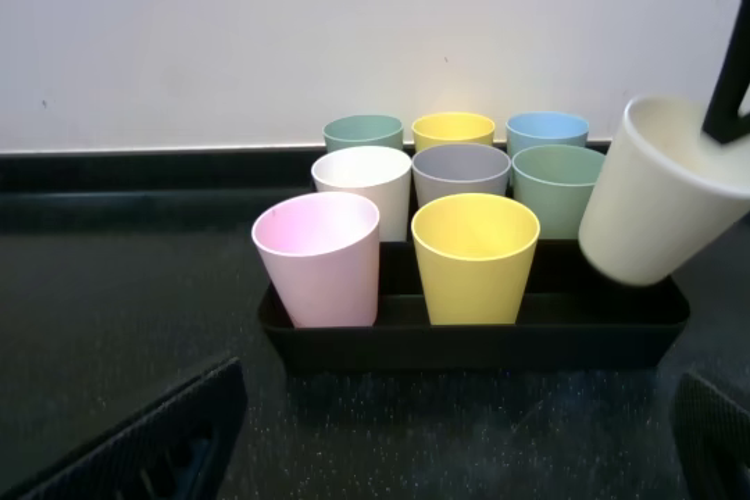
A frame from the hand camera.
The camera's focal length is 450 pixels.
Q: To drag a cursor across this photo from the pale green cup at [557, 168] to the pink cup at [315, 231], which way would you move the mouse, right or left?
A: left
Q: To have a horizontal scan of the image reach the pale green cup at [557, 168] only after the pink cup at [315, 231], should it begin at the right or left edge?
A: left
Q: If an object sitting exactly at the photo's centre swapped places with the tray at [593, 334], which way would the tray at [593, 334] move, right or left?
A: left
